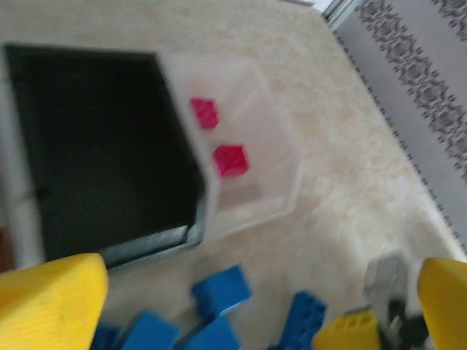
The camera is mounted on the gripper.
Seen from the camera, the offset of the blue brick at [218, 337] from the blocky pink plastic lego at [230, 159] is 0.0 inches to the left, 5.6 inches down and 4.1 inches back.
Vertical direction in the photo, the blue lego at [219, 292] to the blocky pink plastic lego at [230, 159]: up.
